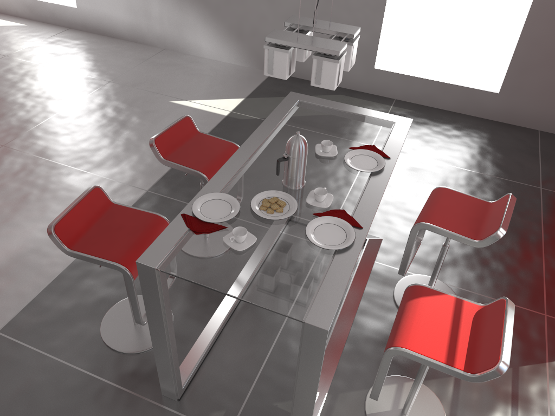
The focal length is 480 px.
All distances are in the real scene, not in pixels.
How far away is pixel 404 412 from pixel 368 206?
3.67ft

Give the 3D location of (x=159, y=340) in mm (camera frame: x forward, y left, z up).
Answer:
(2195, 541, -605)

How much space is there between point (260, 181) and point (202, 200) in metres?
0.32

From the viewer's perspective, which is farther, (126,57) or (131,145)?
(126,57)

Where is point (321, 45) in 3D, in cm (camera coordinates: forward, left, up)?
(180, -16, 61)

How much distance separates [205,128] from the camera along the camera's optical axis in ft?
15.3

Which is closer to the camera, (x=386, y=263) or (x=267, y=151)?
(x=267, y=151)

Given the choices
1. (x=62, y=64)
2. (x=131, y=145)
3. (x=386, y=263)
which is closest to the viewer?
(x=386, y=263)

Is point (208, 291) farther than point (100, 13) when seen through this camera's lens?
No

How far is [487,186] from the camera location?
414 centimetres

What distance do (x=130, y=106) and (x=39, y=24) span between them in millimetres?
2875

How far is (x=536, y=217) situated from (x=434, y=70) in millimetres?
2184

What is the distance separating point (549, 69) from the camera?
460 cm

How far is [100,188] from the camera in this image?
2525 millimetres

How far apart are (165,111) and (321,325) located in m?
3.73

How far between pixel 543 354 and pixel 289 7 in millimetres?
4131

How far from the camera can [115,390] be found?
2.53m

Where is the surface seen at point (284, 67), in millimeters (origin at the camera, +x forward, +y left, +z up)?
(1880, -26, 550)

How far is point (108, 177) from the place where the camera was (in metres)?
3.98

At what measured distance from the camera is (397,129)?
2809mm

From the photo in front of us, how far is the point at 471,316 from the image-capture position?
209cm

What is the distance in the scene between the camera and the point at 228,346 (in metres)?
2.77

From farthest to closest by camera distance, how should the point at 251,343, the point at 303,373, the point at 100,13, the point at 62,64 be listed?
1. the point at 100,13
2. the point at 62,64
3. the point at 251,343
4. the point at 303,373
